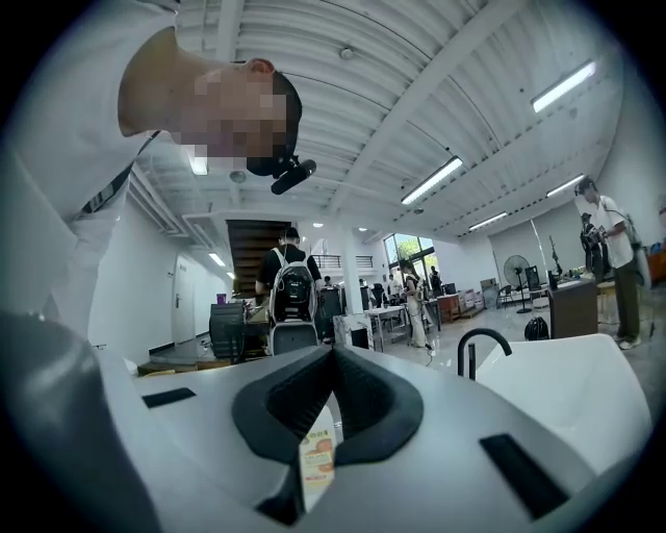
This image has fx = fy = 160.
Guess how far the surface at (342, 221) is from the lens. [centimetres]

Approximately 314.6 centimetres.

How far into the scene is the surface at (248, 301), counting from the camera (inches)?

The surface at (248, 301) sits about 113.0 inches away.

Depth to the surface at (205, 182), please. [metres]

Depth: 1.836 metres.

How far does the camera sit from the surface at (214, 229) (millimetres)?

It's about 2885 millimetres away.

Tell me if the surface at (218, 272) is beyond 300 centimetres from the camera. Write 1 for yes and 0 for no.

1

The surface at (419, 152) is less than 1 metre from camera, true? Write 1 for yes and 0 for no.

0

